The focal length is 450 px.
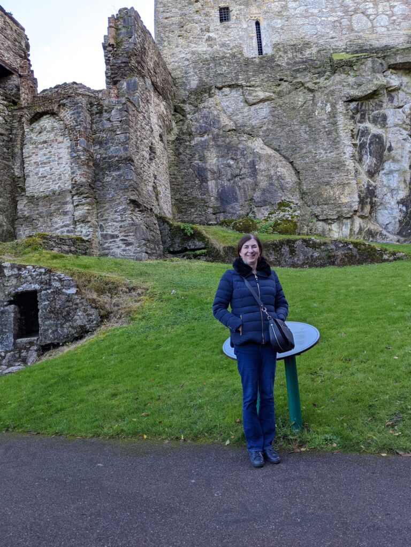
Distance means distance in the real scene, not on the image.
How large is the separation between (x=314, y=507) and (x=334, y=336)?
4.49 metres

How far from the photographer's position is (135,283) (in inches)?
465

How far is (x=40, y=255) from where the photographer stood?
42.1 ft

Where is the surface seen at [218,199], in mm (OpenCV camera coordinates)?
(626, -3689, 22312)

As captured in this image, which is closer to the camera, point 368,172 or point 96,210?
point 96,210

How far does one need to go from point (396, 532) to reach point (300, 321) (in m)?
5.98

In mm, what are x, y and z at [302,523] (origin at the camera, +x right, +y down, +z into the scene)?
(716, 1859, 3324)

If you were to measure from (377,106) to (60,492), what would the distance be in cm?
2412

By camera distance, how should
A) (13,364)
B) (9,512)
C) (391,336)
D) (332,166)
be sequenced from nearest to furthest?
(9,512), (391,336), (13,364), (332,166)

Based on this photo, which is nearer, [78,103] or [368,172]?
[78,103]

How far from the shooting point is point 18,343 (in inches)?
406

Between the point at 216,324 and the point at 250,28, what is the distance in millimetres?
22107

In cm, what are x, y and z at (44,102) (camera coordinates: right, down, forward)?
(-647, -687, 1797)

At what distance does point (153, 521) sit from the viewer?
3.54 metres

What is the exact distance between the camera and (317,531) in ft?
10.5

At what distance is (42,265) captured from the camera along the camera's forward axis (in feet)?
37.0

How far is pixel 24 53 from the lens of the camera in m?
20.0

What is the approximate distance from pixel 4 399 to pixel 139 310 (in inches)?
147

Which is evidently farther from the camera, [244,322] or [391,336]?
[391,336]

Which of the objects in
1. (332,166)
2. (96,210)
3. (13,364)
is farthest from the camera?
(332,166)

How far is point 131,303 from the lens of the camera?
35.7 ft

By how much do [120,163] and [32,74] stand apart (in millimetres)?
6216

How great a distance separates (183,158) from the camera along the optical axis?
75.3 feet
